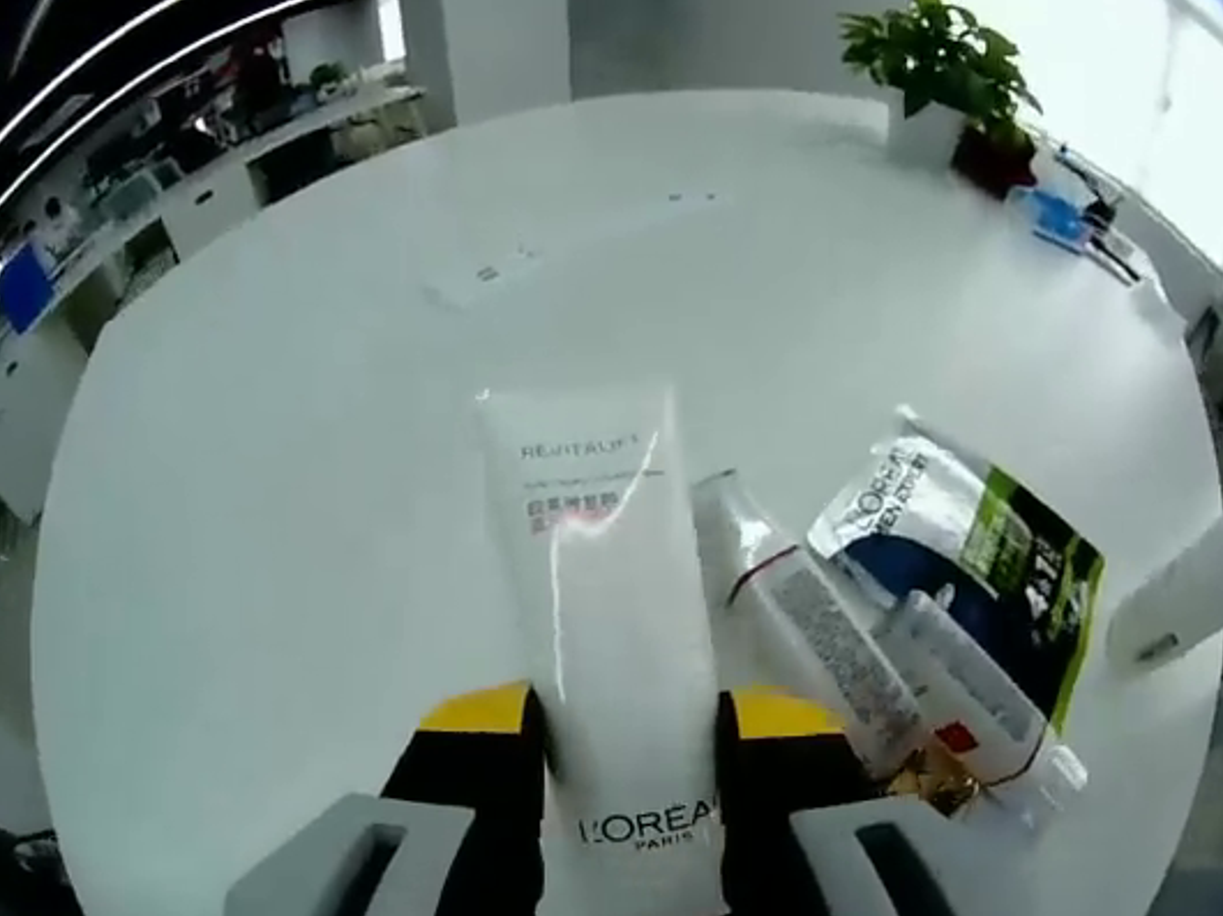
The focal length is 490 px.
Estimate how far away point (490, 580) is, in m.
0.185
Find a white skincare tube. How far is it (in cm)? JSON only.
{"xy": [591, 492], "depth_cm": 10.2}
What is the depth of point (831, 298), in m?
0.294
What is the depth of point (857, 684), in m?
0.128
